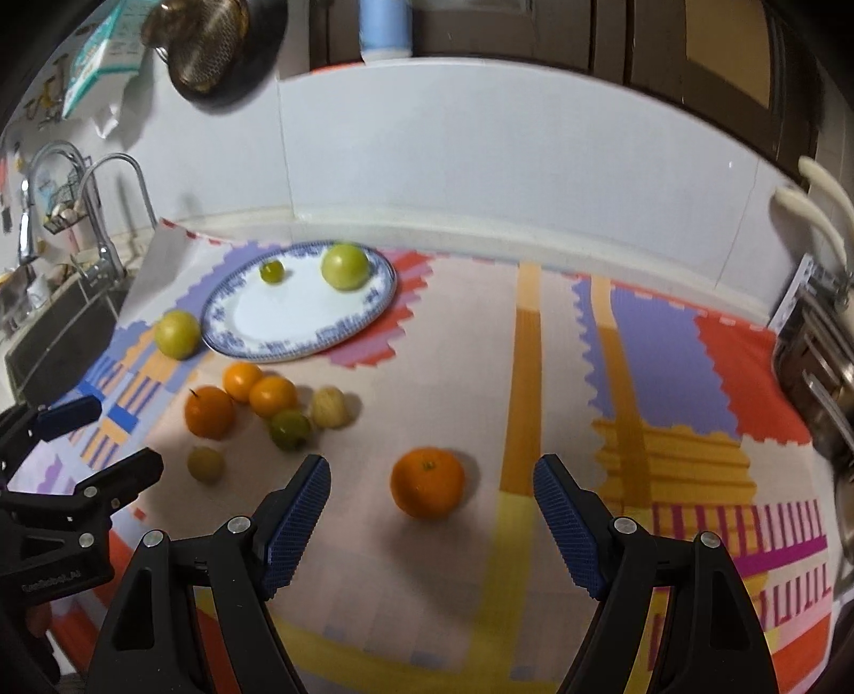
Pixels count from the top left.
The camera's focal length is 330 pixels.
Operator: To slide the large orange at (x=274, y=394) to the horizontal centre of the photo, which way should it move, left or right?
Robot: Right.
Operator: If something is placed just left of the little green fruit at (x=176, y=333) in the picture, is it on the side of the little green fruit at (x=176, y=333) that faces the yellow-green fruit at (x=327, y=408)?
Robot: No.
Operator: Sliding the orange fruit at (x=428, y=480) straight sideways in the image until it meets the little green fruit at (x=176, y=333), which direction would it travel: left or right?
Robot: Left.
Operator: Would the large orange at (x=274, y=394) be in the half of this photo touching the neighbouring image if the neighbour went on the right?
Robot: No.
